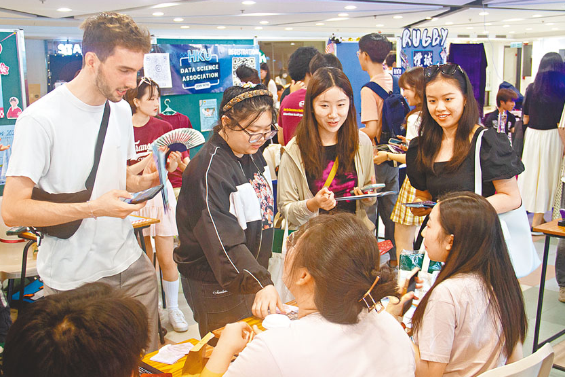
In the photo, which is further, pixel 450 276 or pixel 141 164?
pixel 141 164

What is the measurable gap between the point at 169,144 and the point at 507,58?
68.0 feet

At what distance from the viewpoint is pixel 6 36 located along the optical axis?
432 cm

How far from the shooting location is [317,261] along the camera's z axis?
130 cm

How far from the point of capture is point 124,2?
6.87 m

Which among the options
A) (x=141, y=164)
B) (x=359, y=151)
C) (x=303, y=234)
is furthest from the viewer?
(x=359, y=151)

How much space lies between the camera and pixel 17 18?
8.30 meters

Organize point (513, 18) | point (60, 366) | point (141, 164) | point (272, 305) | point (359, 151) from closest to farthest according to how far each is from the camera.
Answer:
1. point (60, 366)
2. point (272, 305)
3. point (141, 164)
4. point (359, 151)
5. point (513, 18)

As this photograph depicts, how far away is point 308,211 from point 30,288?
280 centimetres

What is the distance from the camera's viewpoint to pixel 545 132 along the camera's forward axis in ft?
18.1

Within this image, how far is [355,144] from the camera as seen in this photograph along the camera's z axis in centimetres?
266

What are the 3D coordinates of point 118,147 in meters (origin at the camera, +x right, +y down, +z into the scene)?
(-0.61, -0.15, 1.95)

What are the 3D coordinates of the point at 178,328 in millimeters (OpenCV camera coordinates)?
(-744, 995, 3753)

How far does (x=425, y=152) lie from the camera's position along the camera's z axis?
2.61 metres

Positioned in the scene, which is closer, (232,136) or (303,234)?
(303,234)

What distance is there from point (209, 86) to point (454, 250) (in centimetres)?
446

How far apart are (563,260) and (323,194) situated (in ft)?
8.27

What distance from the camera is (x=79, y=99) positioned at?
1810mm

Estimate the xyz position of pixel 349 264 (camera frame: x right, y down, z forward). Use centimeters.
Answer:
(16, 18, 128)

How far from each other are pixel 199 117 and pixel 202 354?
4469 millimetres

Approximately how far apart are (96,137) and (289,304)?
0.92 meters

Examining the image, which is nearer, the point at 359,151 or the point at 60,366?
the point at 60,366

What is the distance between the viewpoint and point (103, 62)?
5.80 feet
